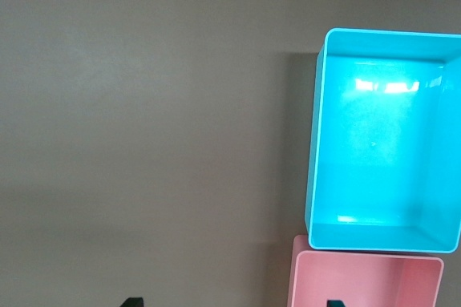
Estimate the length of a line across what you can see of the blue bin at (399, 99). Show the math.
Real size ≈ 32.0 cm
Edge pixels: (391, 250), (408, 32)
Size in pixels = √((408 - 391)² + (250 - 32)²) = 219 px
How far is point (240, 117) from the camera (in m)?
0.534
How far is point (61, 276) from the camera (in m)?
0.593
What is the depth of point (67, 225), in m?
0.571
